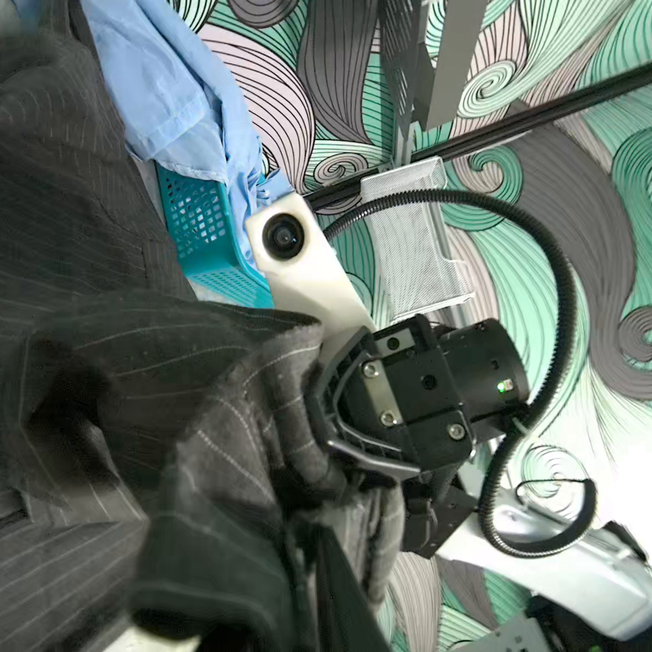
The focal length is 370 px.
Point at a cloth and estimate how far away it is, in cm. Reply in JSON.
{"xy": [176, 93], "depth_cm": 39.9}
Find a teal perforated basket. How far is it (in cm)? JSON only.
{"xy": [194, 200], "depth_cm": 47.9}
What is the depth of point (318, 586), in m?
0.08
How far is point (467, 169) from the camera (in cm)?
79.0
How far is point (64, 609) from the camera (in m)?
0.23
